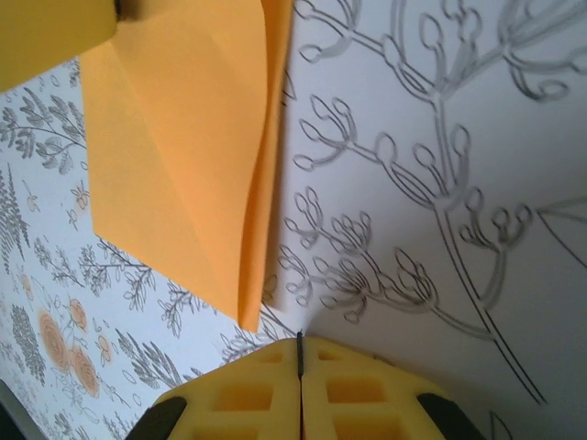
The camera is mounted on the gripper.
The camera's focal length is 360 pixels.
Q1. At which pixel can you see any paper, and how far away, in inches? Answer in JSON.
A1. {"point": [183, 137], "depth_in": 4}

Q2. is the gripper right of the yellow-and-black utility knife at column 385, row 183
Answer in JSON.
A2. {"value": null}

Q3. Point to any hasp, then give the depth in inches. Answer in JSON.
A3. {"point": null, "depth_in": null}

